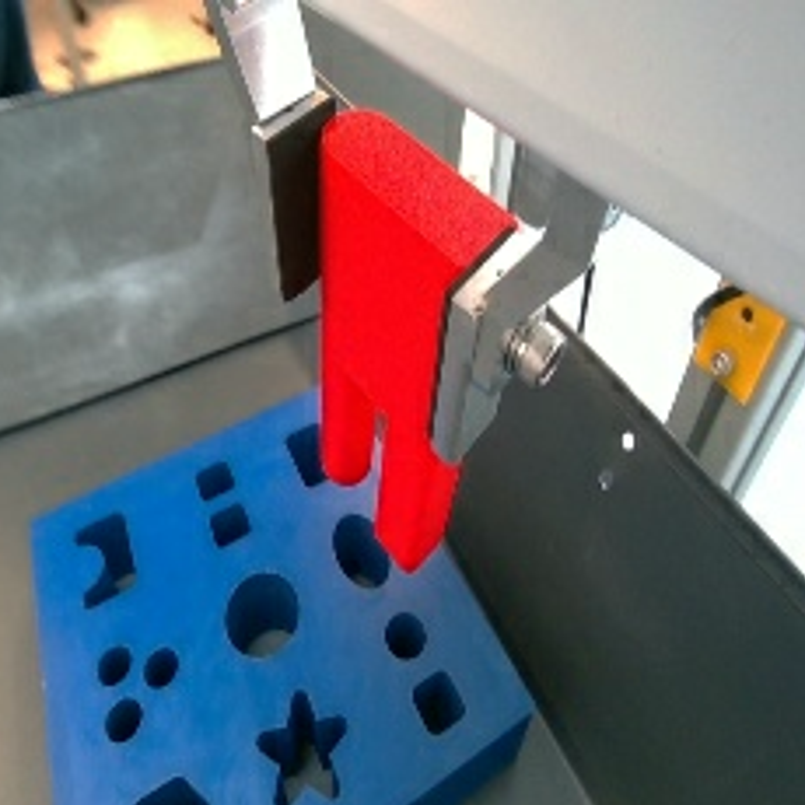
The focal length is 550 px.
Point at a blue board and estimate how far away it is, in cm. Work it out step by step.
Location: (232, 645)
Opposite edges: (53, 767), (459, 578)
Apparent size = √((459 − 53)² + (767 − 578)²) = 448 px
Real size ≈ 22.9 cm
Distance = focal length × real size / apparent size = 550 × 22.9 / 448 = 28.1 cm
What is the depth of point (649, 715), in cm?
26.8
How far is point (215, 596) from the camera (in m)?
0.322
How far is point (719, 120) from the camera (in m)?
0.061
